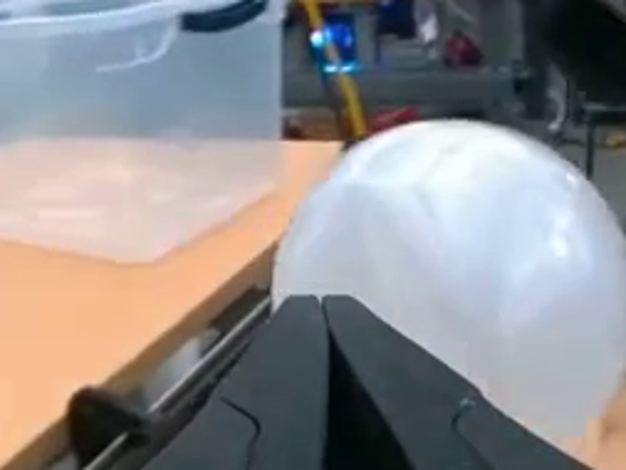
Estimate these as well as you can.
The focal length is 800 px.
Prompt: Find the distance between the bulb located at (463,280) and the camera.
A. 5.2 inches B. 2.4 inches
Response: A

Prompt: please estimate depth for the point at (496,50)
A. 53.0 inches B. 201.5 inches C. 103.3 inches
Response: C

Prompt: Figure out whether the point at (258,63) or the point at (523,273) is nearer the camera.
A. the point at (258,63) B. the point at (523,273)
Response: B

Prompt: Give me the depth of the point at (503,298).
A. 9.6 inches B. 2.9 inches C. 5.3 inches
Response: C

